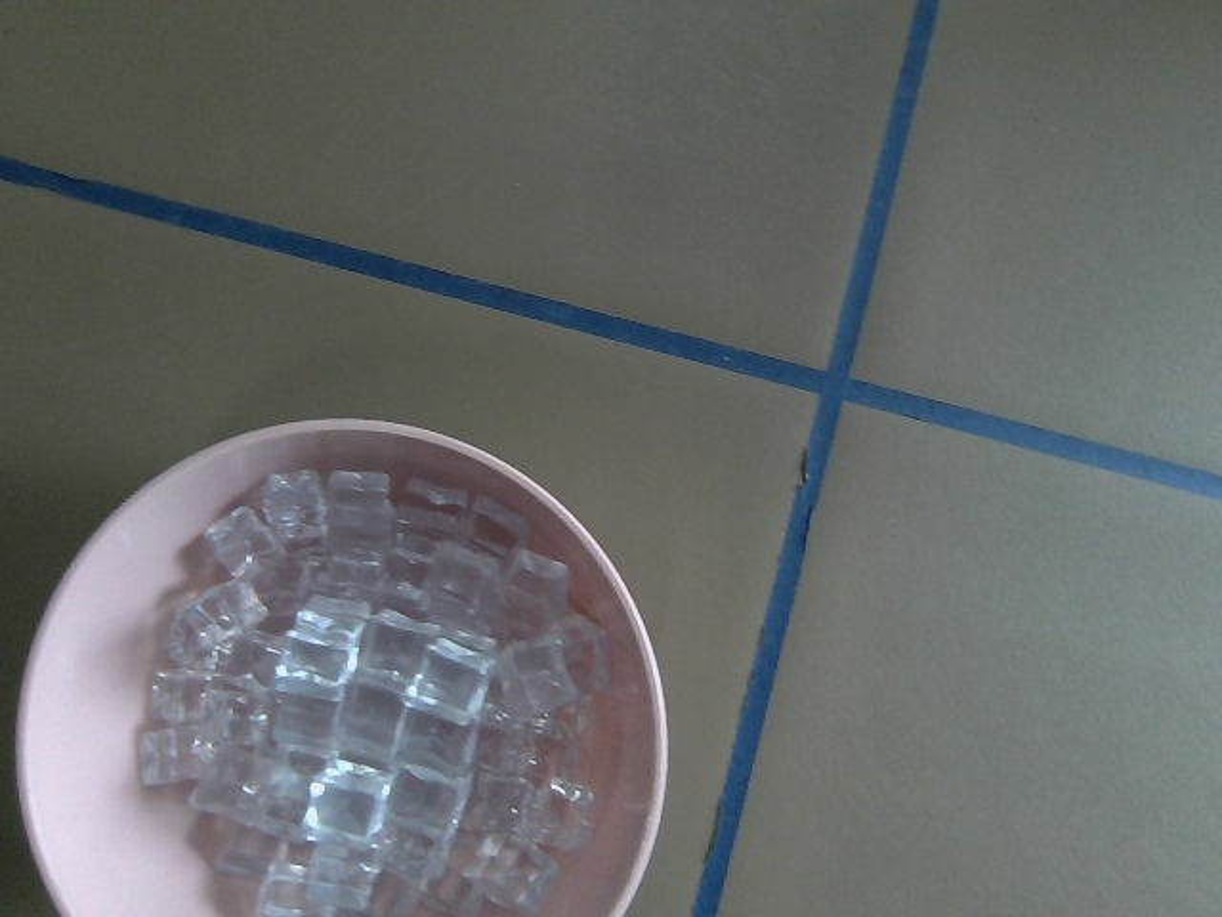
> Could you tell me whether the ice located at (239, 539) would fit into a gap 0.05 m wide?
A: Yes
B: No
A: Yes
> How far away does the ice located at (239, 539) sit from the point where this was shot?
A: 0.153 m
B: 0.323 m
B: 0.323 m
> How far off is the large pink bowl located at (117, 854) from whoever took this picture?
A: 0.152 m
B: 0.601 m
C: 0.302 m
C: 0.302 m
> how far apart the large pink bowl located at (117, 854) and the ice located at (239, 539)
A: 0.059 m
B: 0.114 m
C: 0.030 m
B: 0.114 m
